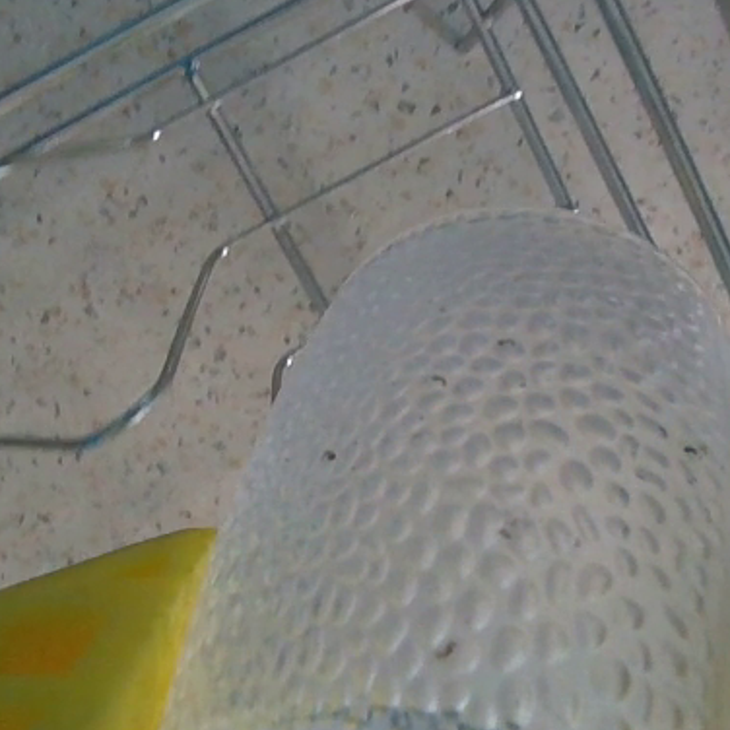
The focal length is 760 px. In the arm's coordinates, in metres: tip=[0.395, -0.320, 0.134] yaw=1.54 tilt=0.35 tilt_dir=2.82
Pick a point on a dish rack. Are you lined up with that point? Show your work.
Dish rack: at (612, 169)
Spot straight below the gripper: (431, 365)
Gap right in the image ≈ 0.048 m
Gap up in the image ≈ 0.054 m
Image right, in the arm's axes = (cos(yaw), sin(yaw)) = (cos(1.54), sin(1.54)) = (0.031, 1.000)
Image up, in the arm's axes = (-sin(yaw), cos(yaw)) = (-1.000, 0.031)
Move = gap right × image right + gap up × image up = 0.048 × (0.031, 1.000) + 0.054 × (-1.000, 0.031) = (-0.053, 0.050) m
New position = tip + move = (0.395, -0.320) + (-0.053, 0.050) = (0.342, -0.270) m
Distance to move = √((-0.053)² + 0.050²) = 0.073 m
Lined up (within 0.02 m)? 0.073 ≥ 0.02, so no
